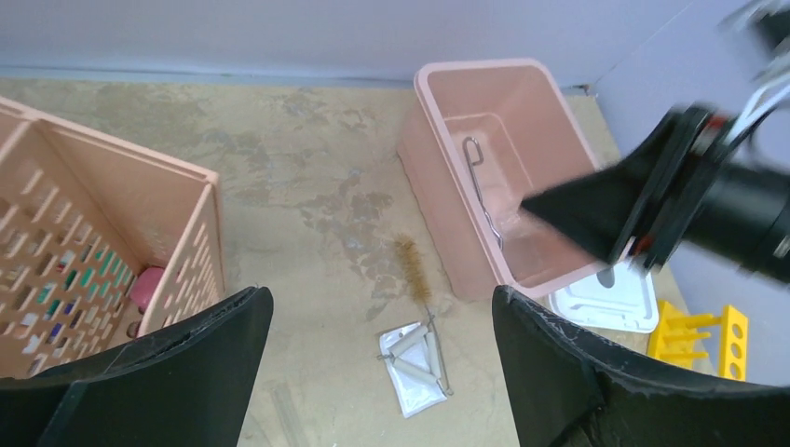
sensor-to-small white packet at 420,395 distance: 18.5 in.
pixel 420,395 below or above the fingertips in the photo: Below.
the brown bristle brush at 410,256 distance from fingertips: 15.1 in.
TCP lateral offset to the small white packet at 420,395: Right 1.2 in.
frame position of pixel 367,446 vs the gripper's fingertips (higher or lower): Lower.
